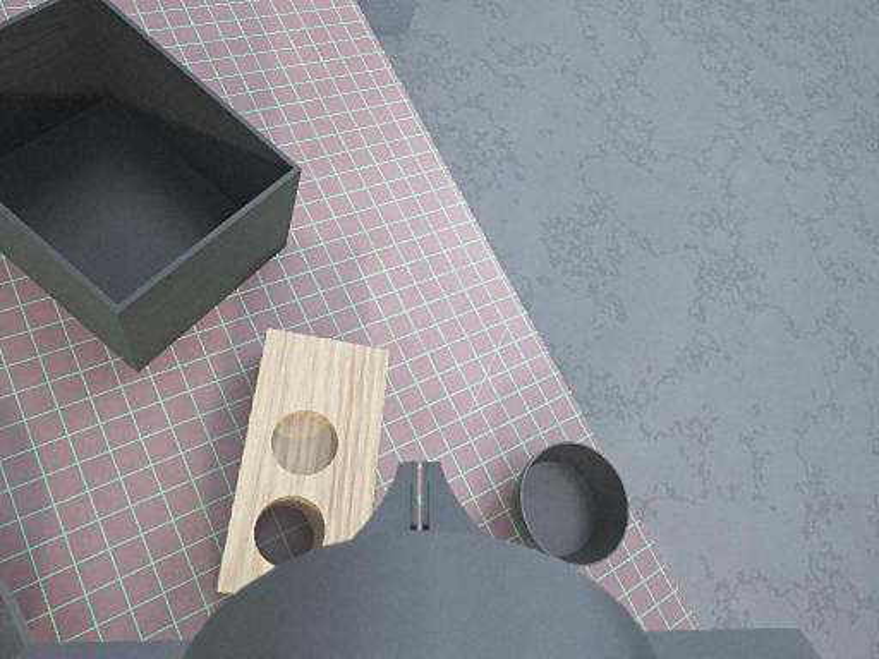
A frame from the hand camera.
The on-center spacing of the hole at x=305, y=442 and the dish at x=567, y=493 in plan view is 14.4 centimeters.
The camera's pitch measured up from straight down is 29 deg.
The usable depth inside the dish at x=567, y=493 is 2.3 centimeters.
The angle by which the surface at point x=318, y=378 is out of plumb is 90 deg.
